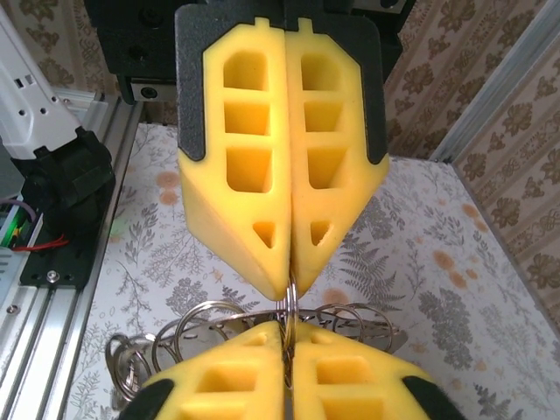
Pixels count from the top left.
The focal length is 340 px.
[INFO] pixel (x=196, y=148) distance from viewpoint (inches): 3.0
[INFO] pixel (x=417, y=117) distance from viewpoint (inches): 31.4
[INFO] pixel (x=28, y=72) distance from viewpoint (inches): 12.8
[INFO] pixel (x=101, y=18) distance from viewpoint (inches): 3.8
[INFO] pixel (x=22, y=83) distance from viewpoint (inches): 12.6
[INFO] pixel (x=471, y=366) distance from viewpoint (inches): 19.0
